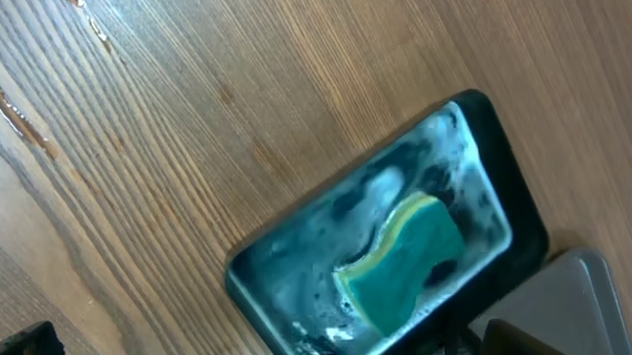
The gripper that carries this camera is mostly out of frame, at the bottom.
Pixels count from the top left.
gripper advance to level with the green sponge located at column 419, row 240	244 millimetres
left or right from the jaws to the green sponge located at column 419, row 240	right
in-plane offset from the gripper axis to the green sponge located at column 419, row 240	right 130 millimetres / down 126 millimetres
